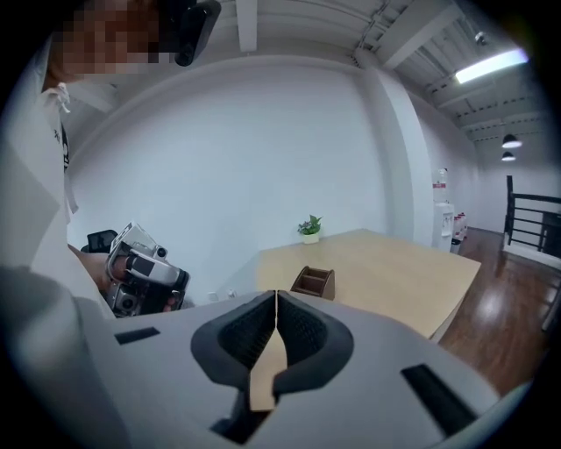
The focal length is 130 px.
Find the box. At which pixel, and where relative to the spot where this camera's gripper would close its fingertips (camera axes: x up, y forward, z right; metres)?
(315, 283), offset (-0.123, 0.266, 0.113)

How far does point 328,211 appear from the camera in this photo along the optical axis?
42.90 inches

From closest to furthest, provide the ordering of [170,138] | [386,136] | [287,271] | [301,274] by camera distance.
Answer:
[301,274] → [287,271] → [170,138] → [386,136]

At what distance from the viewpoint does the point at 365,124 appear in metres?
1.017

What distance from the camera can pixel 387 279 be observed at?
41.8 centimetres

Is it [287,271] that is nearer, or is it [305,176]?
[287,271]

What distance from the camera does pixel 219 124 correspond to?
2.879 ft

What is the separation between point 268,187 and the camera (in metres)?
1.000

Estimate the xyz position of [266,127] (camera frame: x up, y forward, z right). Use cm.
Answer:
(79.2, 92.9, -10.5)

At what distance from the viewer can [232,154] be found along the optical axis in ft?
3.050

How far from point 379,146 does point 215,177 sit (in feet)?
5.293

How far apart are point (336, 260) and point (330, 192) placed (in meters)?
0.619

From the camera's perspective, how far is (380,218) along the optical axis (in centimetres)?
117.0

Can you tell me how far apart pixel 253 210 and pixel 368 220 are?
3.545ft

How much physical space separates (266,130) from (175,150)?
2.566ft

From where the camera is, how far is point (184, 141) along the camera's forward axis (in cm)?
85.9

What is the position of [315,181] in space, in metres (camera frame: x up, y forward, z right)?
(0.356, 1.039, 0.289)

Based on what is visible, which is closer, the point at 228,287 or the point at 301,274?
the point at 301,274

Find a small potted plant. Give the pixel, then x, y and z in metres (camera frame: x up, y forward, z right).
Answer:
(309, 229), at (-0.031, 0.992, 0.228)
